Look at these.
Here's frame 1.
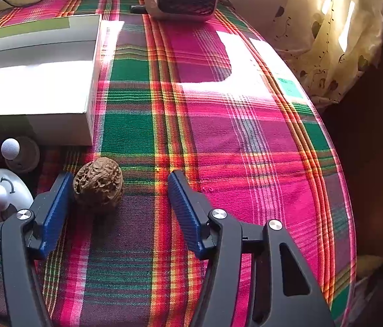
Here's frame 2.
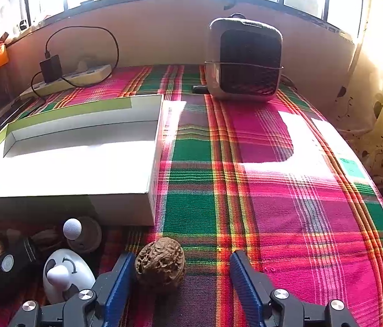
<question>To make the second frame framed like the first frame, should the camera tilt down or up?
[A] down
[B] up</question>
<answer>A</answer>
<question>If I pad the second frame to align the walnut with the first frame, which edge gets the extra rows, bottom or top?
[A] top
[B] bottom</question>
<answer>B</answer>
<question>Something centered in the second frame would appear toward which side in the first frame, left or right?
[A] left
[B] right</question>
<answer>A</answer>
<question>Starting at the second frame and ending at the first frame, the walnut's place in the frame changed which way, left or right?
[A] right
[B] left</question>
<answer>B</answer>
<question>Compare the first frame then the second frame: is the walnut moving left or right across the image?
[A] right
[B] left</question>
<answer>A</answer>
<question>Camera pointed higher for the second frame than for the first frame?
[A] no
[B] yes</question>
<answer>B</answer>
